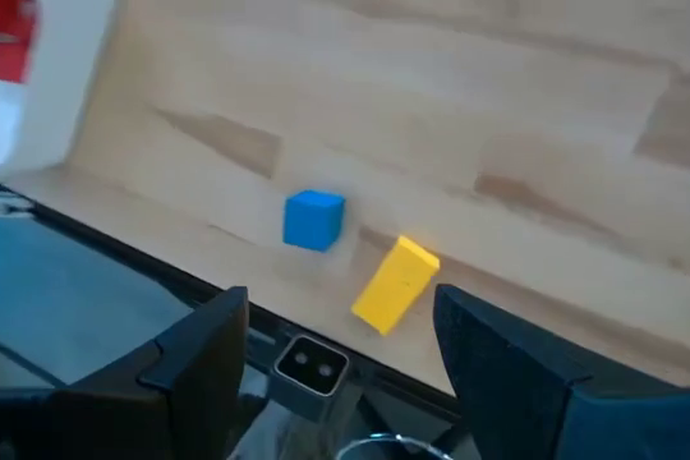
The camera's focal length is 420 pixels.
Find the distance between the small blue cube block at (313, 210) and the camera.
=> 25.4cm
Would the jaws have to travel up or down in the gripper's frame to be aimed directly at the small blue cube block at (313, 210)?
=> down
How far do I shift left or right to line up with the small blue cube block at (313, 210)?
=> left: 0.7cm
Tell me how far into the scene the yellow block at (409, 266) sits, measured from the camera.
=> 25.6cm
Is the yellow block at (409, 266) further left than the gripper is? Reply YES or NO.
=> NO
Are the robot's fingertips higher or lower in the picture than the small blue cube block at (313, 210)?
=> lower
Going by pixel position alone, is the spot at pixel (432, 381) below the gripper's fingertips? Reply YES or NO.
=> YES
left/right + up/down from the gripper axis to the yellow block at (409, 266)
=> right: 5.3cm; down: 5.5cm
